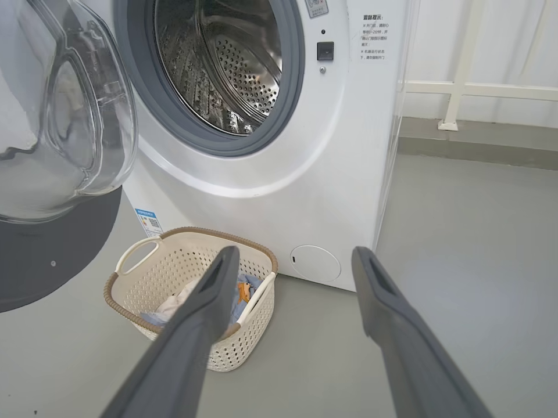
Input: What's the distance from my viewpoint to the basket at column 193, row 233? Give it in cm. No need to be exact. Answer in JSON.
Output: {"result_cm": 62}
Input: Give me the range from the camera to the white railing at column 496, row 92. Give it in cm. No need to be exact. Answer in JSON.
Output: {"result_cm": 97}
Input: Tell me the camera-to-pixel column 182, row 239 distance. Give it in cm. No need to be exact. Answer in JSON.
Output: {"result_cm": 62}
